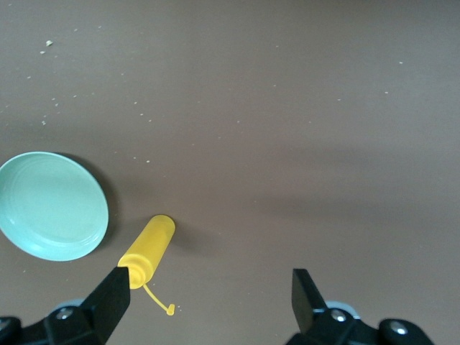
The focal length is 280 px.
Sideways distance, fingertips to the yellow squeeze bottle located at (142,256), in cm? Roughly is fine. 10 cm left
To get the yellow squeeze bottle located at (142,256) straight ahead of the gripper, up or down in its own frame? down
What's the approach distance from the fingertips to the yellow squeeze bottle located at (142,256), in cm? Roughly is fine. 19 cm
